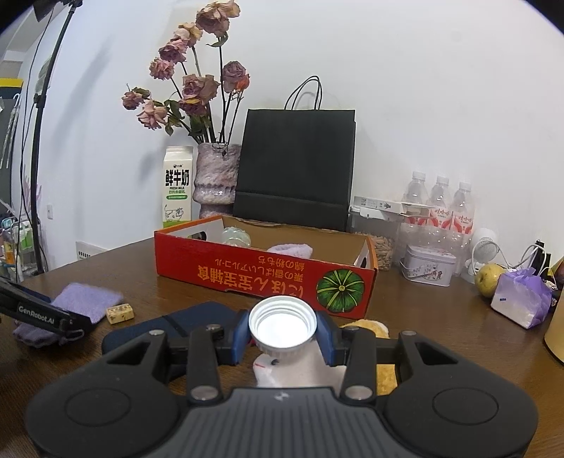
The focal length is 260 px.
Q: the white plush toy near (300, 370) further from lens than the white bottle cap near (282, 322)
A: yep
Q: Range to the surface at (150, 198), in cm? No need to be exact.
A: ~80 cm
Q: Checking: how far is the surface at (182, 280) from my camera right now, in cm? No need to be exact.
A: ~38 cm
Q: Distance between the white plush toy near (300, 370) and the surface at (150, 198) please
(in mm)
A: ~839 mm
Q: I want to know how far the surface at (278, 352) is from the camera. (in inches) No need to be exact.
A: ~5 in
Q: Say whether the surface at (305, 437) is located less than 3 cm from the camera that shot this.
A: nope
